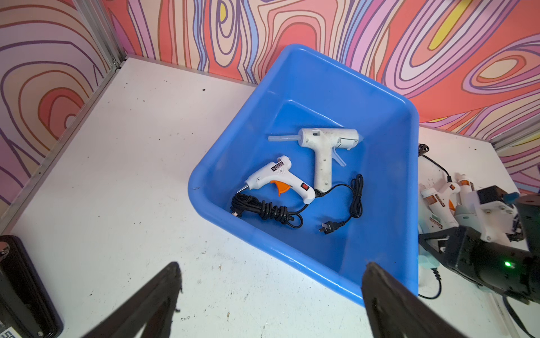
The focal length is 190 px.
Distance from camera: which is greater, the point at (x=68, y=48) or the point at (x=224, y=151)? point at (x=68, y=48)
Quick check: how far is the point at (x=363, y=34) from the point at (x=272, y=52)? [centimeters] 21.3
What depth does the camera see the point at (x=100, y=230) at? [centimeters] 29.2
